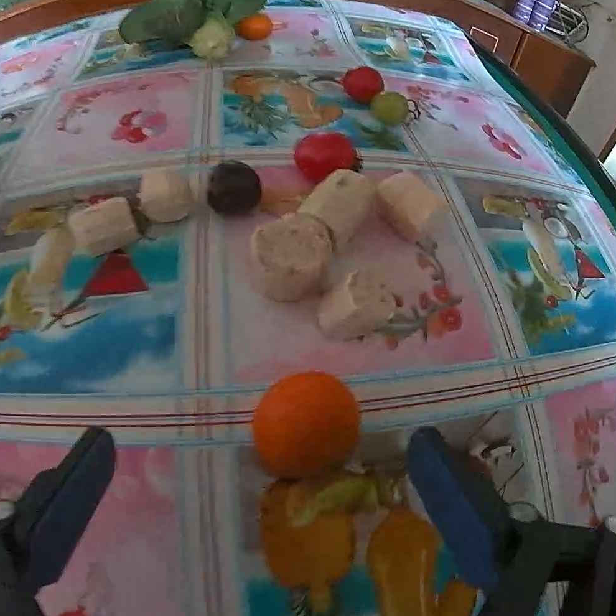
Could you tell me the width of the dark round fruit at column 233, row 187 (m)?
0.026

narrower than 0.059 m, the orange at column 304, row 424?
Yep.

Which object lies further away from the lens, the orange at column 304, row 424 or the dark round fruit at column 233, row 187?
dark round fruit

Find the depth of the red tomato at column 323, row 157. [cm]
18.1

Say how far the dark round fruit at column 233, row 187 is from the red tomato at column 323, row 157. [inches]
2.0

